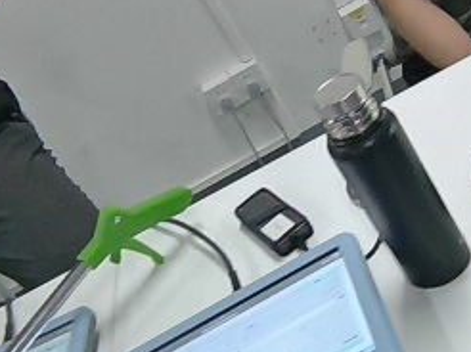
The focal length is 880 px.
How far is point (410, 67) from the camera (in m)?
1.546
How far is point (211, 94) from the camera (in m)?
2.434
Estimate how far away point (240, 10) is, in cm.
235.4
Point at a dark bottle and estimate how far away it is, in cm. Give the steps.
Pixel: (376, 157)
Edges: (356, 198), (419, 163)
Apparent size = √((419 − 356)² + (198 − 163)²) = 72 px
Physical size ≈ 6.5 cm
Depth = focal length × physical size ÷ apparent size = 880 × 6.5 ÷ 72 = 79.4 cm
